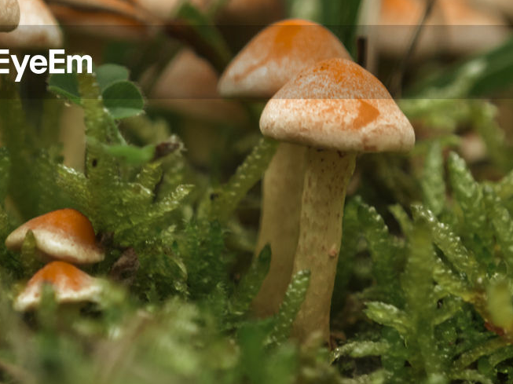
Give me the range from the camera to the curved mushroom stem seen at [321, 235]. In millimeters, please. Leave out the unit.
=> 164
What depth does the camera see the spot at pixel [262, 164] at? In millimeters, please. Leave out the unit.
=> 180
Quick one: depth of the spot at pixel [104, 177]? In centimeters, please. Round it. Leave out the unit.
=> 16
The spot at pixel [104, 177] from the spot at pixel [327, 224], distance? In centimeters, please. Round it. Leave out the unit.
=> 4
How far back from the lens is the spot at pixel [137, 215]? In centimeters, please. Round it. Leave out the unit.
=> 16
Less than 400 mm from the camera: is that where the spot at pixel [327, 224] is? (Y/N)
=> Y
